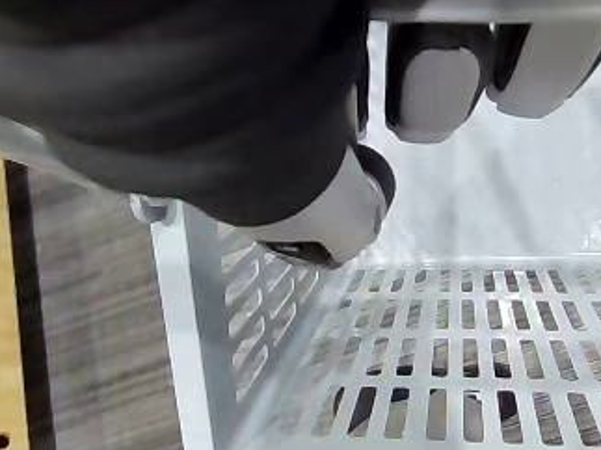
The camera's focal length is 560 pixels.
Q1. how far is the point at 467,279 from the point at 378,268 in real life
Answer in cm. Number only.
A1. 5.7

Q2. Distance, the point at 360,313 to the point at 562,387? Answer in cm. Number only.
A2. 11.5

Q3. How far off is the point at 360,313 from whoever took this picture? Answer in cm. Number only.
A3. 33.5

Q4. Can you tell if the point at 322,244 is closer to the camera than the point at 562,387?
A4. Yes.

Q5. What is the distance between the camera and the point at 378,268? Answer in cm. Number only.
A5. 36.9

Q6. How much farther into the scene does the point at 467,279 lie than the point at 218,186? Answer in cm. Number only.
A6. 27.2

